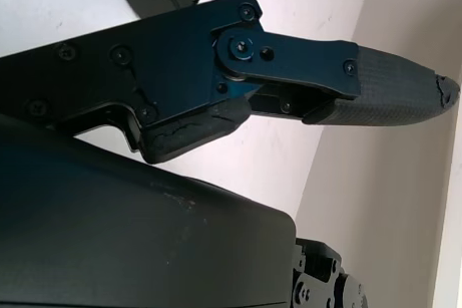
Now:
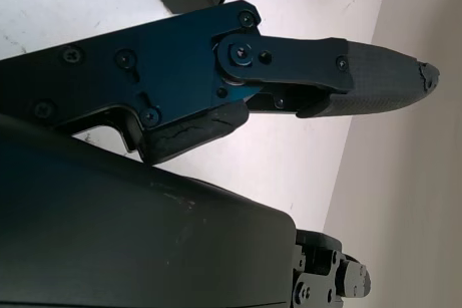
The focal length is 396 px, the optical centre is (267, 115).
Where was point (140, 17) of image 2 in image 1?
[106, 20]
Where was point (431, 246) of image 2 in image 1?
[393, 264]
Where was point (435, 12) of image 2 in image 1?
[408, 35]
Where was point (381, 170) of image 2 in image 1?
[348, 186]
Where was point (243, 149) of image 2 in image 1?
[207, 159]
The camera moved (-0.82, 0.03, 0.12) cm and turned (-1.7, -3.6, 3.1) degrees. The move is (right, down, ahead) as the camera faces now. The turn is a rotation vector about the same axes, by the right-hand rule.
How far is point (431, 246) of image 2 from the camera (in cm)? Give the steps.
Same point in image 1: (393, 264)
Lens distortion: small
With the camera's turn undone = (393, 264) rotated by (1.7, 3.6, -3.1) degrees = (427, 246)
Disparity in x = 427 − 431 = -4 px, too small to triangulate
Depth ≈ 74.7 cm
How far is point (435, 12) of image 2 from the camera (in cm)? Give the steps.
Same point in image 1: (408, 35)
Lens distortion: small
With the camera's turn undone = (408, 35) rotated by (1.7, 3.6, -3.1) degrees = (433, 12)
Disparity in x = 433 − 435 = -2 px, too small to triangulate
Depth ≈ 100.6 cm
